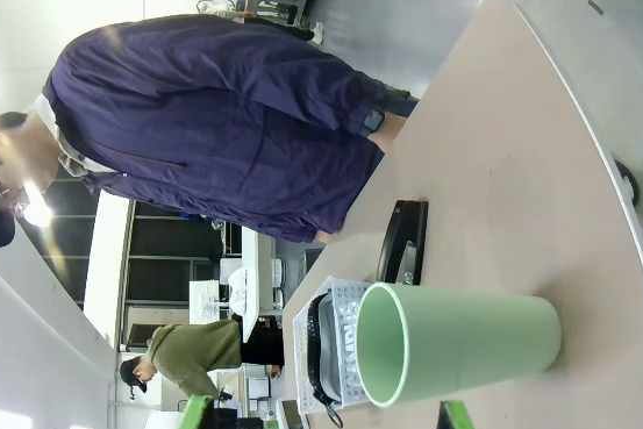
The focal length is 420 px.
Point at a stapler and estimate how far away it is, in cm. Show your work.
Pixel: (405, 240)
Endpoints: (383, 239), (424, 244)
Apparent size = sqrt((424 - 383)^2 + (244 - 239)^2) = 41 px
Physical size ≈ 5.3 cm
Depth = focal length * physical size / apparent size = 420 * 5.3 / 41 = 54.3 cm
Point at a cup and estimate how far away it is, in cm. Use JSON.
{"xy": [457, 345], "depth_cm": 25.7}
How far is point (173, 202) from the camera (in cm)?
82.9
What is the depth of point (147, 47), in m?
0.57
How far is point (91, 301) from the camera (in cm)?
492.9
